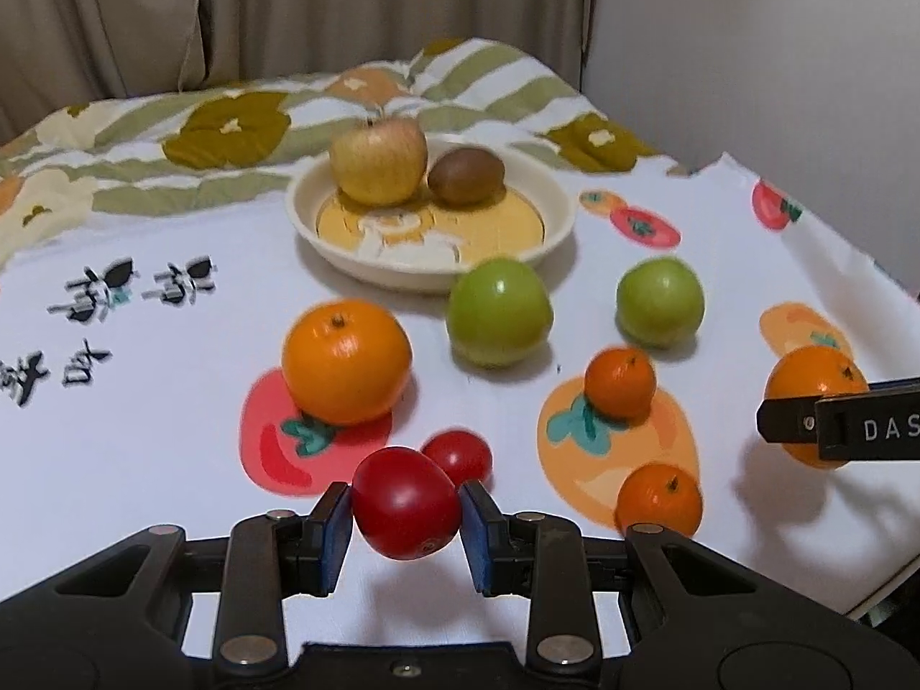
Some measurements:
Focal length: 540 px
<question>Which is longer in reality, the kiwi or the red tomato at (405, 502)?</question>
<answer>kiwi</answer>
<question>What depth direction, closer to the camera or farther from it, takes the red tomato at (405, 502) to the cream plate at (416, 246)?</question>
<answer>farther</answer>
<question>vertically in the picture, does the kiwi go down or up to reach the red tomato at (405, 502)?</question>
<answer>down</answer>
<question>Relative to the red tomato at (405, 502), is the kiwi closer to or farther from the camera?</question>
<answer>farther</answer>
<question>Starting from the cream plate at (416, 246), which way in the image do you go to reach the red tomato at (405, 502): up or down?</question>
<answer>down</answer>
